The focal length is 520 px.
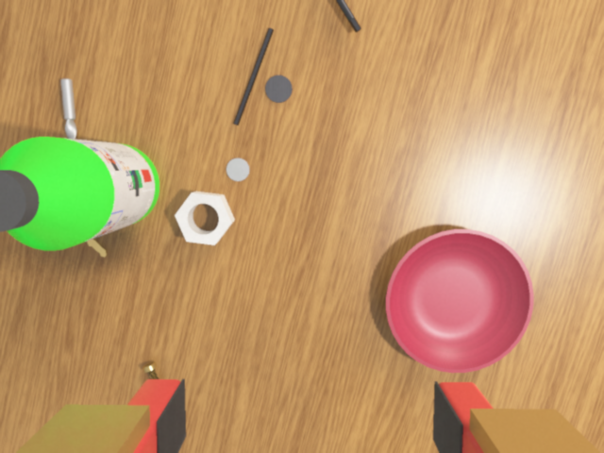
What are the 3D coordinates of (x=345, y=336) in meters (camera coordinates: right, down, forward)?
(0.037, 0.093, 0.439)

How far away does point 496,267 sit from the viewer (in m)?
0.423

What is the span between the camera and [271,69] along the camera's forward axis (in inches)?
16.20

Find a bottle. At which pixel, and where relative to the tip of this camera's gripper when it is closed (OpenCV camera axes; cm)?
(73, 191), offset (-12.8, -7.9, 11.6)

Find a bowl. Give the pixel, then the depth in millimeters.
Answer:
[460,301], 431 millimeters

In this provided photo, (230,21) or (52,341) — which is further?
(52,341)

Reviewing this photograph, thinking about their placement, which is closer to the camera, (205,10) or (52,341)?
(205,10)

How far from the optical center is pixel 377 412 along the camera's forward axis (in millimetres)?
447

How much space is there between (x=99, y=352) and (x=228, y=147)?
20.5cm

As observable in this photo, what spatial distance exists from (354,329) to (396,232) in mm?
89

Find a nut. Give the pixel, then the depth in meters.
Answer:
[192,226], 0.413 meters

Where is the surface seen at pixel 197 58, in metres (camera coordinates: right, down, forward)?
(-0.082, -0.133, 0.410)

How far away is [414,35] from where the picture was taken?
1.340ft

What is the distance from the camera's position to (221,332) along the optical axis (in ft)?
1.438

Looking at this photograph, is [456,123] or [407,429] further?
[407,429]

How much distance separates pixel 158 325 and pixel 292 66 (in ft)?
0.785

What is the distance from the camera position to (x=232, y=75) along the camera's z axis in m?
0.412

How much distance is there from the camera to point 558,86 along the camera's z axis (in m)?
0.413

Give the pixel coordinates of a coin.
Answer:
(238, 169)

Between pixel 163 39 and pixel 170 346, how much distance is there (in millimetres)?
251

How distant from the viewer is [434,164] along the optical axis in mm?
421
